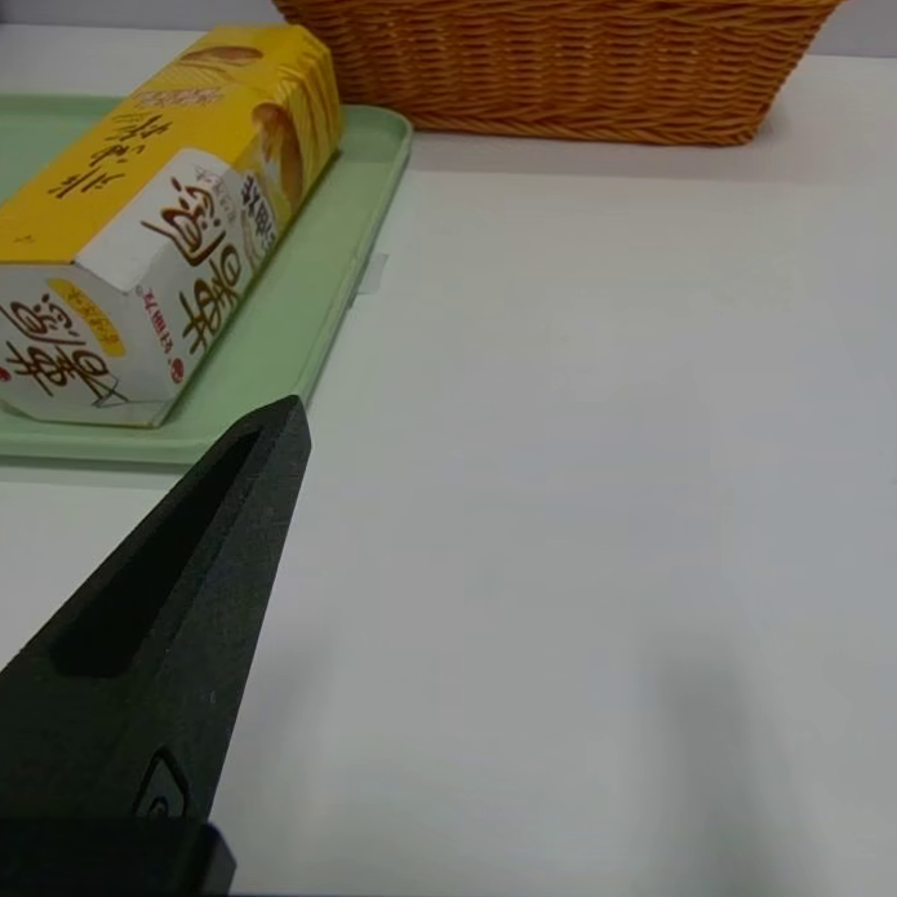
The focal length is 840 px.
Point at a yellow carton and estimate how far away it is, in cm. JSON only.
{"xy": [89, 287], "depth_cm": 23.1}
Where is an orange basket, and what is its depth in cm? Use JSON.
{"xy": [582, 63], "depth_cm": 40.7}
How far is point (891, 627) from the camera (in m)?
0.224
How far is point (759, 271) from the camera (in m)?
0.356
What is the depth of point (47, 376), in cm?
25.7
